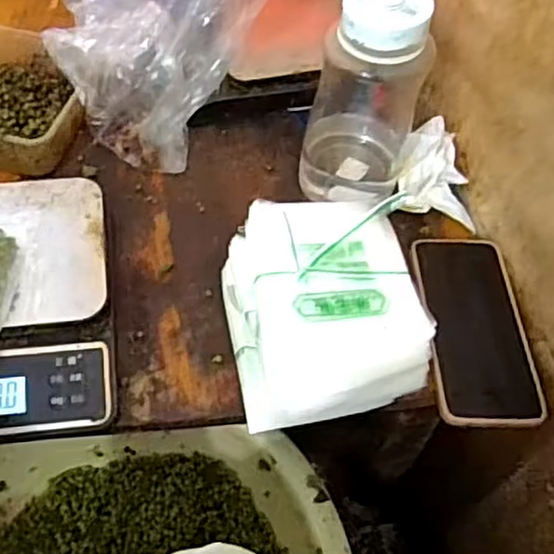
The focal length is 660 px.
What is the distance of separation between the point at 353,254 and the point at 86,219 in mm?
218

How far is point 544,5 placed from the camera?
0.507 metres

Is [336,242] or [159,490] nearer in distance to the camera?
[336,242]

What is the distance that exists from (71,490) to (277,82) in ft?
1.488

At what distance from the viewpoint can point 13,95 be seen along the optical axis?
0.616 metres

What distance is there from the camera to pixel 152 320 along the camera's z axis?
54.8cm

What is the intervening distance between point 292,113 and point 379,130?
0.126m

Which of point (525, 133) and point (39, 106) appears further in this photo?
point (39, 106)

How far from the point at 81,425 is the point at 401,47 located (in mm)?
357

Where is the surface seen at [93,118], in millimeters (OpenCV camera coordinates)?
(-175, -151, 615)

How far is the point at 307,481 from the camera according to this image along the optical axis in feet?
1.894

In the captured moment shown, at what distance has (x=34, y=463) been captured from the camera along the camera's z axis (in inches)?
25.97

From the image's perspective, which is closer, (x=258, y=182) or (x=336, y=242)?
(x=336, y=242)

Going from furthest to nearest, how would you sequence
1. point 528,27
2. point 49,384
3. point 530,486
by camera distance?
point 530,486 → point 528,27 → point 49,384

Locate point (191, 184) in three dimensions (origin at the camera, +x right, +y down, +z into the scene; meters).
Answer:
(-0.083, -0.090, 0.633)

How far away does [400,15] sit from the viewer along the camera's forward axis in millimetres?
479

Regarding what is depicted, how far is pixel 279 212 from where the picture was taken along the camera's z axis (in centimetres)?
52.0

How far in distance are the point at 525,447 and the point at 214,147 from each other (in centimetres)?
39.5

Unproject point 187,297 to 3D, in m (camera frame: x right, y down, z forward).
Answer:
(-0.077, 0.017, 0.566)

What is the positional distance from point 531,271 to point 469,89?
0.186m

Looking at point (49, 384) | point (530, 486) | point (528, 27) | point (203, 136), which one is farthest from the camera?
point (203, 136)

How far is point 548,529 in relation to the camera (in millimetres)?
578

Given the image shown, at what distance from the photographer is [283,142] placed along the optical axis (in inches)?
26.86
